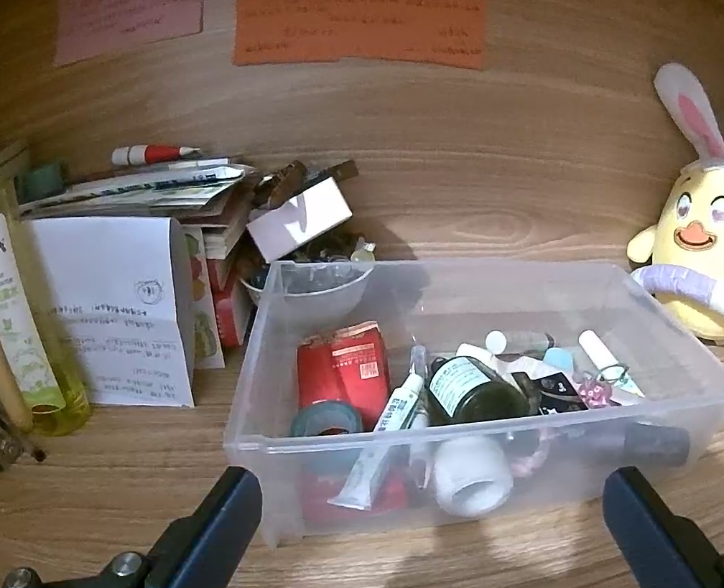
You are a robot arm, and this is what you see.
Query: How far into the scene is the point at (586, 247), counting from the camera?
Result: 422 mm.
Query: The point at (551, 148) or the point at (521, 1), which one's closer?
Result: The point at (521, 1).
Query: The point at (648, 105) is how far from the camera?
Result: 350 mm.
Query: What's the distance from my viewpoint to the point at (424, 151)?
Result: 373 mm.
